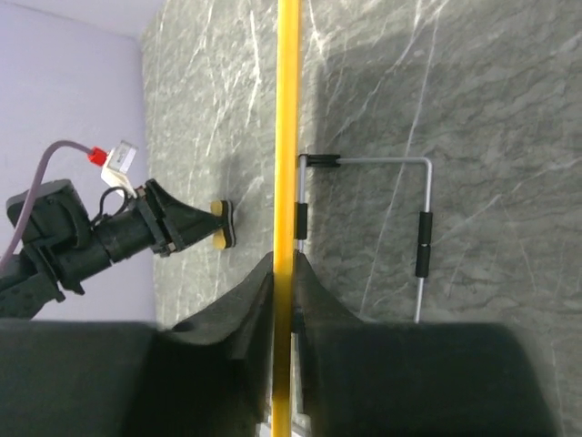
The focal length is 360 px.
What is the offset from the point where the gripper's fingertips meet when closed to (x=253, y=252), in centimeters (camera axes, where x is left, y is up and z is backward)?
(5.7, -3.1, -34.6)

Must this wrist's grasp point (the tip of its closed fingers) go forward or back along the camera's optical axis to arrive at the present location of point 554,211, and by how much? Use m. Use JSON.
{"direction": "forward", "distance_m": 0.076}

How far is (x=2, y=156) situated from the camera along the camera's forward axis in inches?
27.31

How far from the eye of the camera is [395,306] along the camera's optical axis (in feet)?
1.052

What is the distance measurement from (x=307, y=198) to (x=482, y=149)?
0.637ft

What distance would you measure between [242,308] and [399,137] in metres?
0.254

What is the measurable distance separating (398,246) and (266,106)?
25.5 centimetres

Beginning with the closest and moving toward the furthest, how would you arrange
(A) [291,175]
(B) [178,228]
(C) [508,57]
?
(A) [291,175] → (C) [508,57] → (B) [178,228]

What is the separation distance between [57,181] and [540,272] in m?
0.469

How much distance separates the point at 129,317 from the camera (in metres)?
0.824

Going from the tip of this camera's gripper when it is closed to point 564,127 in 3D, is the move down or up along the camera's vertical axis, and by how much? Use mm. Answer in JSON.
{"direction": "up", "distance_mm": 74}

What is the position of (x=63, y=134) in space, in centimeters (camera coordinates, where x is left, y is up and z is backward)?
(50.3, 17.6, -75.6)

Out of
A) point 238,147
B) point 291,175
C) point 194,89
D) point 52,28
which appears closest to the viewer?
point 291,175

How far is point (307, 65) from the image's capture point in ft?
1.297

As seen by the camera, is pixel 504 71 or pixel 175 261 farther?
pixel 175 261

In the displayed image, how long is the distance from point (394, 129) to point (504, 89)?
0.091 metres

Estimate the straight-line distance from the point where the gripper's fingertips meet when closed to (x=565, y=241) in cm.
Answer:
18.8

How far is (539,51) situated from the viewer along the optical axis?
228mm

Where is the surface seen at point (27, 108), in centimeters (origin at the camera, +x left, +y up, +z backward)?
(55.3, 22.0, -72.1)

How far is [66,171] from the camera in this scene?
29.79 inches

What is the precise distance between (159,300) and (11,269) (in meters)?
0.447

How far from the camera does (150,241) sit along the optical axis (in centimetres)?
45.2

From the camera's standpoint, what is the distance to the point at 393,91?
313 mm

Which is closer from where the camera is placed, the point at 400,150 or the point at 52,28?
the point at 400,150

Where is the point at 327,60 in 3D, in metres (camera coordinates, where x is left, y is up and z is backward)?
(-0.031, 0.163, -0.371)

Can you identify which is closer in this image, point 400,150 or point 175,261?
point 400,150

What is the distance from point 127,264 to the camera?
2.703 ft
